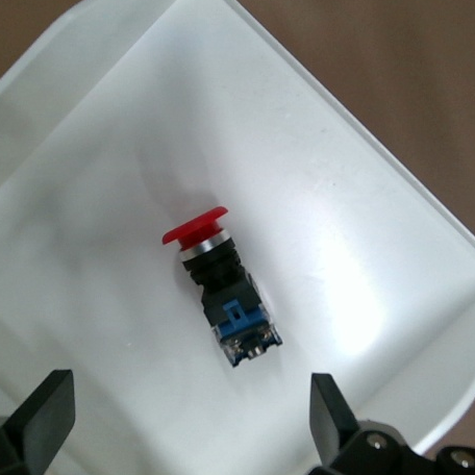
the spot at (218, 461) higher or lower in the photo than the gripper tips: Lower
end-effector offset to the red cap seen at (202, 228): Right by 0.1 cm, up by 5.8 cm, forward by 5.4 cm
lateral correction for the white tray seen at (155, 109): Left
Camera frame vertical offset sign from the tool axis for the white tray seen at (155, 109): Up
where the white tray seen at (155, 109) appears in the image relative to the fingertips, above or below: Above
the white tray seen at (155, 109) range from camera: 24.1 cm
